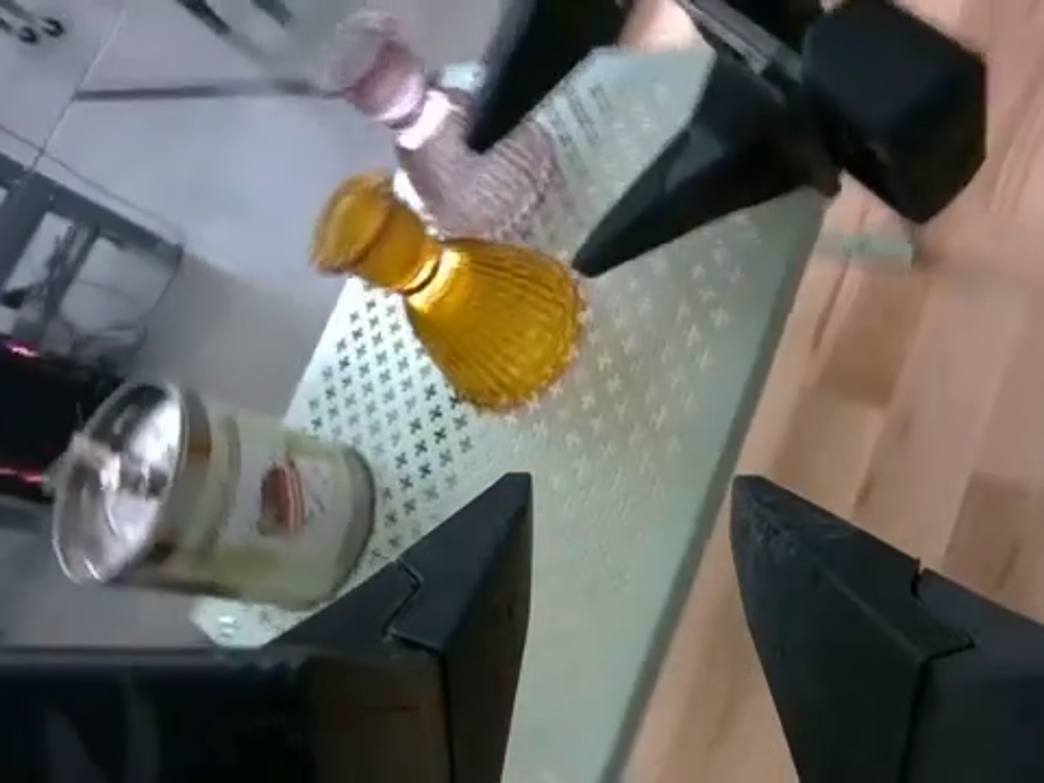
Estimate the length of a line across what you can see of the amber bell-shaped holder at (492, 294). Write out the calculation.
Physical size ≈ 10.2 cm
Opposite edges: (317, 233), (571, 361)
Size in the image = √((571 - 317)² + (361 - 233)²) = 284 px
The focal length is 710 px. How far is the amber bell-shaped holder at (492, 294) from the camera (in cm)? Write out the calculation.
Distance from the camera = focal length · physical size / size in the image = 710 · 10.2 / 284 = 25.5 cm
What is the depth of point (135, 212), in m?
3.028
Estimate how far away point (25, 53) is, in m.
4.248
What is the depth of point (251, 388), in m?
2.207
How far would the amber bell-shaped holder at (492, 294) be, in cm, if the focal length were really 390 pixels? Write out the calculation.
Distance from the camera = focal length · physical size / size in the image = 390 · 10.2 / 284 = 14.0 cm
